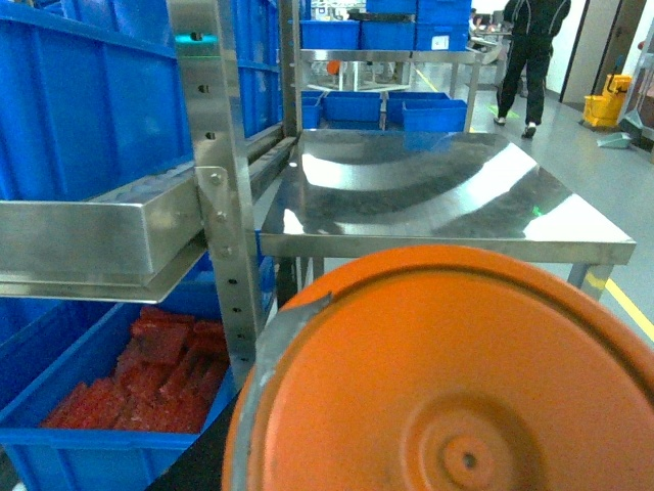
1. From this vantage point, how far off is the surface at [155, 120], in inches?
22.4 inches
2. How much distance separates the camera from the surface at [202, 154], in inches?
18.2 inches
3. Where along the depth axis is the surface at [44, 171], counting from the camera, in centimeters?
37.4 centimeters
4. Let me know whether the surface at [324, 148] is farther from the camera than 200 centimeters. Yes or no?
No
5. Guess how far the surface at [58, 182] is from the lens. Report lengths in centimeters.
38.6 centimeters
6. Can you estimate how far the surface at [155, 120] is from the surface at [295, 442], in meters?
0.579 meters
